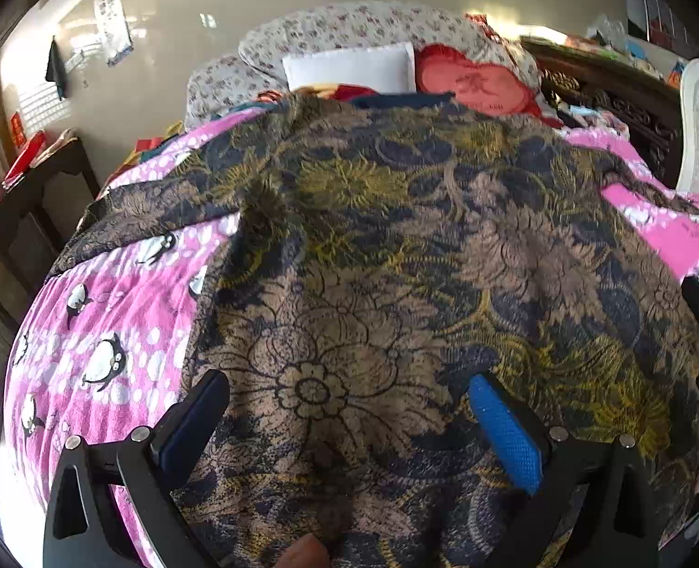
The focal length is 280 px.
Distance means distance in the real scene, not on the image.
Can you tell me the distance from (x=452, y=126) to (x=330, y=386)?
1.032 feet

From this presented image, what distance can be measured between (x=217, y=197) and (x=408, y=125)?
226 mm

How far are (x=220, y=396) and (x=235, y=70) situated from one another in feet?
3.40

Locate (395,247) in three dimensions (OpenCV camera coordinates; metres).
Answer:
(0.034, -0.027, 0.209)

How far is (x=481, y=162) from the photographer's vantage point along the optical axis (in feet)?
0.83

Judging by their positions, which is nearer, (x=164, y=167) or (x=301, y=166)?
(x=301, y=166)

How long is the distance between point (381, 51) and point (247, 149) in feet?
2.30

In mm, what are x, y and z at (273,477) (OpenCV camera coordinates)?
(-33, 84, 99)

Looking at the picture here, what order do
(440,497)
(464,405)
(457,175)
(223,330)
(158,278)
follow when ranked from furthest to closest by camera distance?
(457,175)
(158,278)
(223,330)
(464,405)
(440,497)

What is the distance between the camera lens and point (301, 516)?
0.296 feet

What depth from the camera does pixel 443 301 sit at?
0.17 meters

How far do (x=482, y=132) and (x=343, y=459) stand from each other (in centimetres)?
34.1

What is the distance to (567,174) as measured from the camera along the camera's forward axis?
0.23 m

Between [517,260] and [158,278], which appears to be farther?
[158,278]

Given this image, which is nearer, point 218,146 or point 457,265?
point 457,265

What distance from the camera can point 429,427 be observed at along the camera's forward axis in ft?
0.41

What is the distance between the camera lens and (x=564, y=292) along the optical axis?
162 mm

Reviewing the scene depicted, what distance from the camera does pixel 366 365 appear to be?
144 mm

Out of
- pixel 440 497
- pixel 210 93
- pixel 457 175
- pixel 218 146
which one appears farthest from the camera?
pixel 210 93

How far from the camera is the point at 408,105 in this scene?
39.3cm

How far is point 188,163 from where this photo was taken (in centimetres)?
29.4

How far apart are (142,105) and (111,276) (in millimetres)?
1373

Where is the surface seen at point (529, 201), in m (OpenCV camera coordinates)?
(0.173, -0.080, 0.226)
